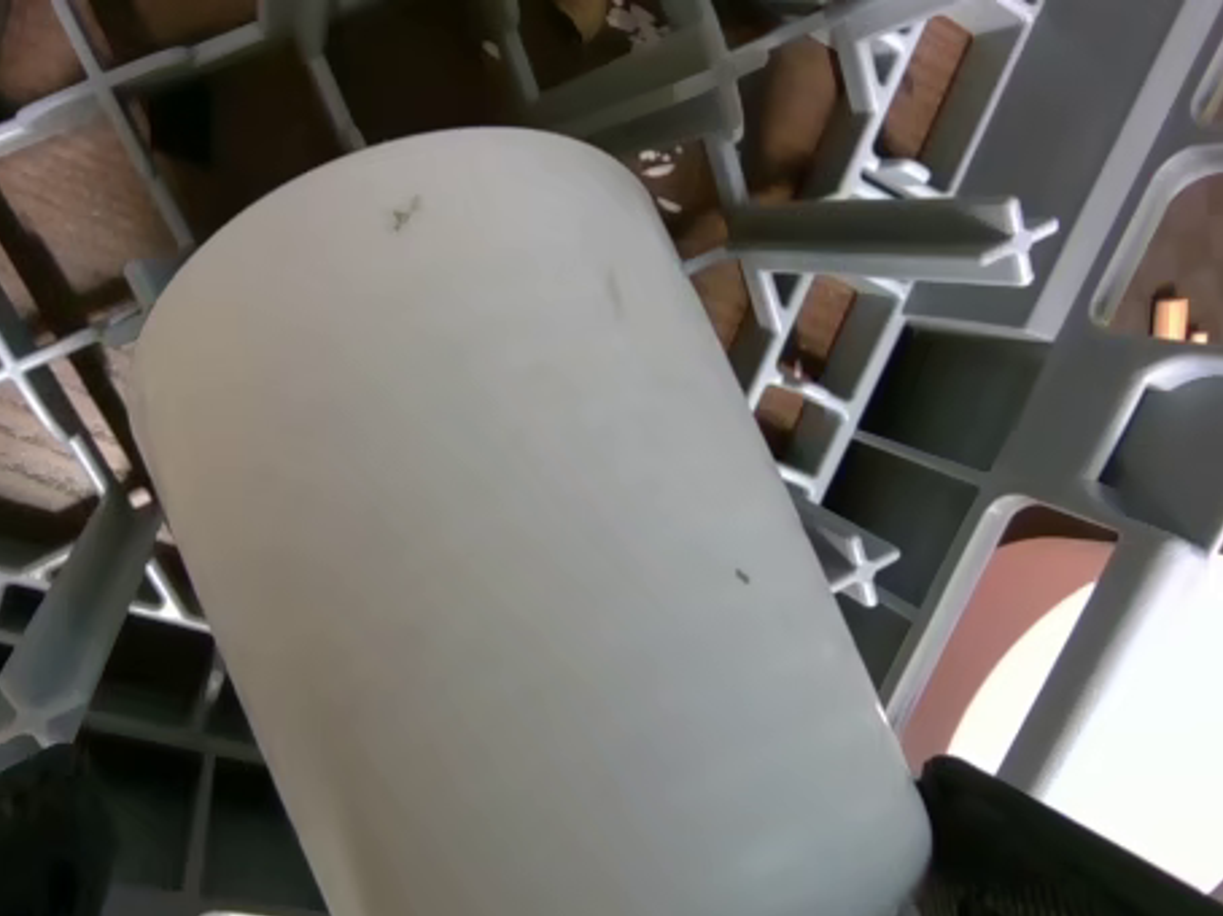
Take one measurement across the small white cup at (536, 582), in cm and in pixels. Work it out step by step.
Physical span ≈ 5.8 cm
Endpoints: (247, 709), (778, 478)
Span in the image = √((778 − 247)² + (709 − 478)²) = 579 px
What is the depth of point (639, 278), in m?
0.09
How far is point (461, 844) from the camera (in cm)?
7.4
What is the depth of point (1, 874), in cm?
7.8
